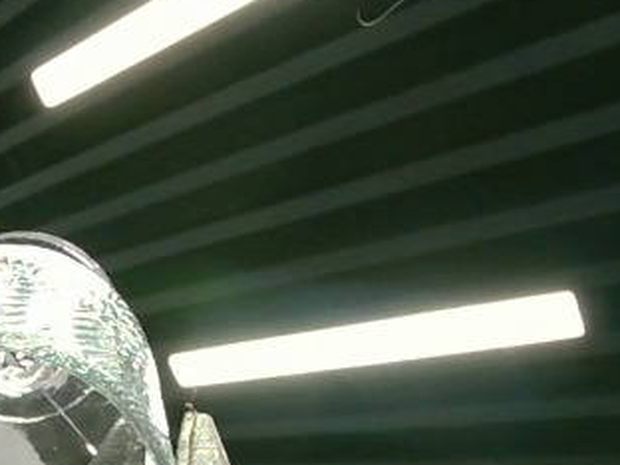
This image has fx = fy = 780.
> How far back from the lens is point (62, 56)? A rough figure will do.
2.2 m
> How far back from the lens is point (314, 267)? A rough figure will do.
2.2 m
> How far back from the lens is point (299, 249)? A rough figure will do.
2.2 m
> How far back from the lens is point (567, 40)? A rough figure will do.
1.7 m
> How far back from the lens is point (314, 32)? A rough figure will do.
1.9 m
